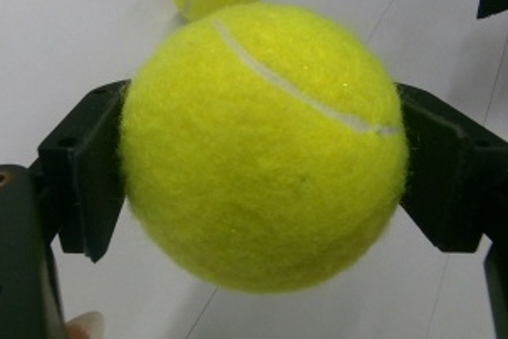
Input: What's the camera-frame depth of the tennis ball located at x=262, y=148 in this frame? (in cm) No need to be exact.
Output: Roughly 7 cm
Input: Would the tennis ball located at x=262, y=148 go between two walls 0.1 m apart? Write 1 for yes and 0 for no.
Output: 1
